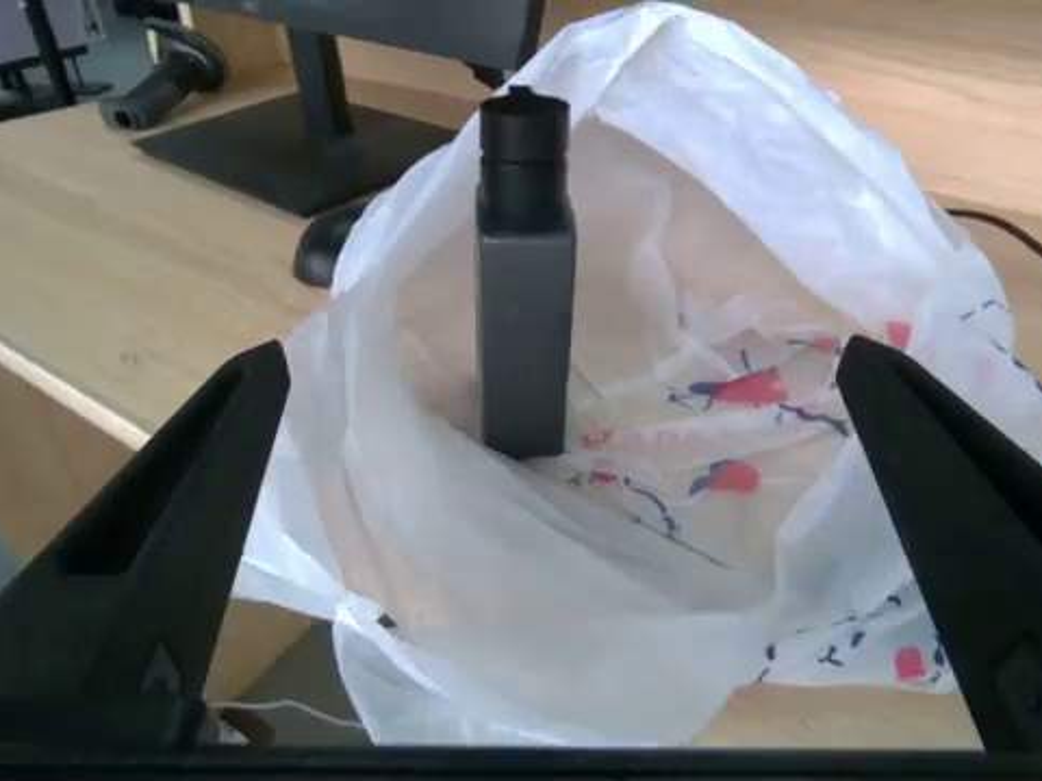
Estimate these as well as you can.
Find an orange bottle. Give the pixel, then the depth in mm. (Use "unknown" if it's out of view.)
unknown
Locate the bag and estimate the distance from the camera (mm). (Use "unknown" if it's out of view.)
[802, 283], 325 millimetres
